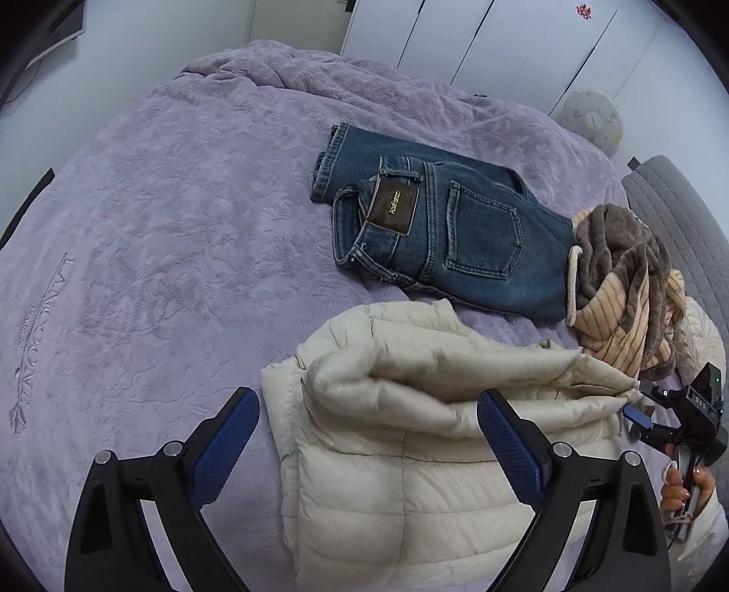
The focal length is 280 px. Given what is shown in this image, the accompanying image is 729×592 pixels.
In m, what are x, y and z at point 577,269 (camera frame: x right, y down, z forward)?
(0.377, -0.072, 0.395)

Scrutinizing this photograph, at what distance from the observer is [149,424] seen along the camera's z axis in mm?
179

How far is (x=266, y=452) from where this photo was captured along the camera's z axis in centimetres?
21.0

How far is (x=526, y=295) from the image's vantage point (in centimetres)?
35.9

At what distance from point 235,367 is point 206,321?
0.06m

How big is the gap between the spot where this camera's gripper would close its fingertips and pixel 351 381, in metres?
0.05

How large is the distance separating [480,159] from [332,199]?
0.43 m

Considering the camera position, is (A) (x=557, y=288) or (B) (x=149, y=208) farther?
(A) (x=557, y=288)

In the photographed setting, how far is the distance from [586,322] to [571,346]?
0.05 m

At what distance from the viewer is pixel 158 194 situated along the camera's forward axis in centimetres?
29.0

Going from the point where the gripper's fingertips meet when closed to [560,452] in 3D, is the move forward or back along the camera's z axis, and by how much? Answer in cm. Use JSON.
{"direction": "back", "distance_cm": 6.9}

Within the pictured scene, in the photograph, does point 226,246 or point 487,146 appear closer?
point 226,246

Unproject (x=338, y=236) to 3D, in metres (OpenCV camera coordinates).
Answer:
(-0.036, -0.091, 0.337)

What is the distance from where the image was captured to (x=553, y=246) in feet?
1.20

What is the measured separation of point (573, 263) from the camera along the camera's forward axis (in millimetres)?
357

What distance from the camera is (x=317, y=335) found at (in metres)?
0.25

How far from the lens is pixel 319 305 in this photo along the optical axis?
28.8 centimetres

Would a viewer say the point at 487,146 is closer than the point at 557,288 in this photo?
No

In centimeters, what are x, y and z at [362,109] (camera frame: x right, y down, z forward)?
(-1.0, -46.4, 52.8)

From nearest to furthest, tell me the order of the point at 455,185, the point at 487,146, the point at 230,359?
the point at 230,359 → the point at 455,185 → the point at 487,146

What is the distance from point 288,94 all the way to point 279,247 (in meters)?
0.47

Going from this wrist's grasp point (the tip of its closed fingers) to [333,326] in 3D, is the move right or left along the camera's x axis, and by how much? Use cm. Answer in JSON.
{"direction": "left", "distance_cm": 3.0}

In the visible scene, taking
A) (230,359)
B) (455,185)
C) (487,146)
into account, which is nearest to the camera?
(230,359)

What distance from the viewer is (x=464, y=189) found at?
0.35 metres

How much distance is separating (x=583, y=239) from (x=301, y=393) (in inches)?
20.55

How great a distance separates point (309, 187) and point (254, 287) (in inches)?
7.09

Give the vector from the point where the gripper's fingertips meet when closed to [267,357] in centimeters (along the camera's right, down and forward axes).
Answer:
(-9.3, 1.0, 11.7)
